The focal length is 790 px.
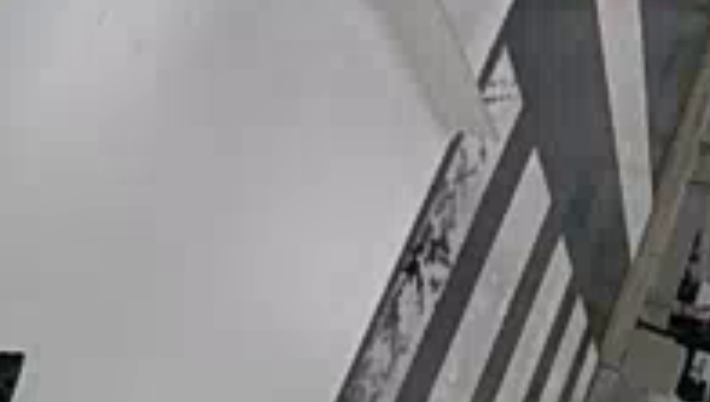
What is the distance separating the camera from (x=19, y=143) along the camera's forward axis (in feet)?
1.086

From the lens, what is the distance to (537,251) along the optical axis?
399.2cm

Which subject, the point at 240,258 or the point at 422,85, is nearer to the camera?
the point at 240,258

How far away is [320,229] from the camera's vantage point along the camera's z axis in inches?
22.31

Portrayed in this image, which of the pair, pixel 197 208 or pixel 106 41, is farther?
pixel 197 208

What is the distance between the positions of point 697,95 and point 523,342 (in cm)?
372.5

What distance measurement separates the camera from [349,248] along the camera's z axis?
0.614 metres

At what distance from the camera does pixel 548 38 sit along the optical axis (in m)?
3.309

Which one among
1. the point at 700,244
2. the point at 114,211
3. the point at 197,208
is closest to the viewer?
the point at 114,211

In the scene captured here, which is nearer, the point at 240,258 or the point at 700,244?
the point at 240,258

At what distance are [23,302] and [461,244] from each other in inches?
108.16

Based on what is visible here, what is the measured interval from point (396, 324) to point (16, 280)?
241.0cm

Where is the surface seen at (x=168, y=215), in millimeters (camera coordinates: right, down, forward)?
(-102, 8, 425)

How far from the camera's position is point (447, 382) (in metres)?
3.325

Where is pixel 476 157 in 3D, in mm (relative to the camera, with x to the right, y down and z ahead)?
(439, -164, 2934)

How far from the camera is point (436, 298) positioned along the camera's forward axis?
296.8 cm

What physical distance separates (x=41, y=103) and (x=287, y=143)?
7.67 inches

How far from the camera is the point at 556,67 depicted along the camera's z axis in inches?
137.96

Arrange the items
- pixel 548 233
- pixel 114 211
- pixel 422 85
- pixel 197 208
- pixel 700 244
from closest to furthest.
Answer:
pixel 114 211 < pixel 197 208 < pixel 422 85 < pixel 548 233 < pixel 700 244

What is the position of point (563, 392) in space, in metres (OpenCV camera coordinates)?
(1.366, 1.266, 5.412)

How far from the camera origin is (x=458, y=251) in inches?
119.74

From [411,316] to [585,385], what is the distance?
3706mm

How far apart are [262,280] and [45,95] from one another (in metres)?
0.223
